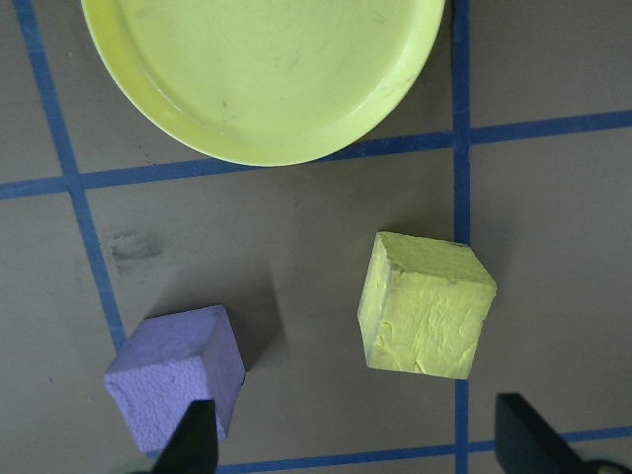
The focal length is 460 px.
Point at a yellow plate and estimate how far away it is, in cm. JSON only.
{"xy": [264, 83], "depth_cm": 26.1}
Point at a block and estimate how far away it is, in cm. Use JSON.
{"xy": [429, 291], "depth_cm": 24.1}
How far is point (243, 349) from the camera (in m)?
0.323
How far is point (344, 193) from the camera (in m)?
0.285
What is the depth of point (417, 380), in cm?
33.2
